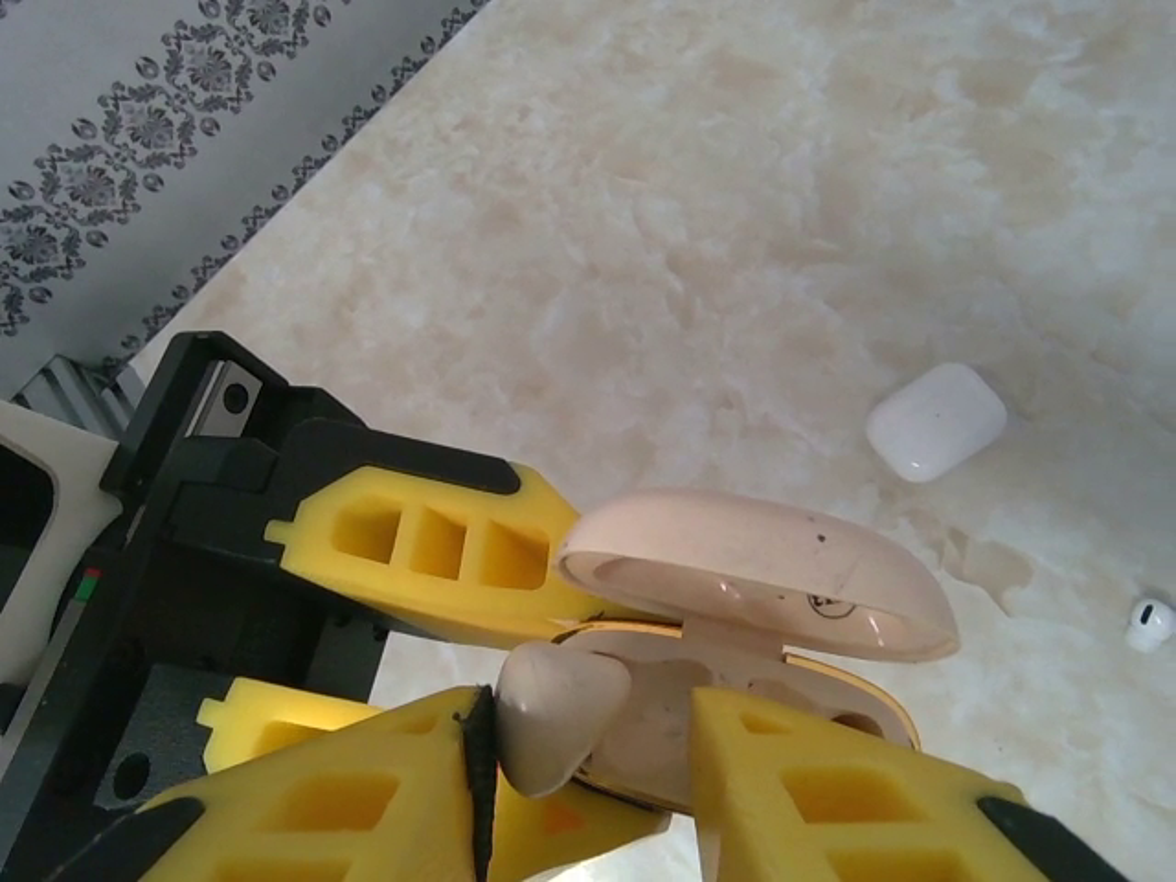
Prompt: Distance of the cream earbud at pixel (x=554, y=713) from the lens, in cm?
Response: 8.7

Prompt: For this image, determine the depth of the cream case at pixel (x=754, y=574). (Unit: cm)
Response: 8.7

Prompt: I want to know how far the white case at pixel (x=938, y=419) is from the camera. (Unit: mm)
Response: 340

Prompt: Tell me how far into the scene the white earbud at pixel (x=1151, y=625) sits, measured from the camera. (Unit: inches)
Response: 11.7

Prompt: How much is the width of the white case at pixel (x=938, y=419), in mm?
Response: 59

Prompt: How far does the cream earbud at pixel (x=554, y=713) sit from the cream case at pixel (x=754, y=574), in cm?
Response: 2.9

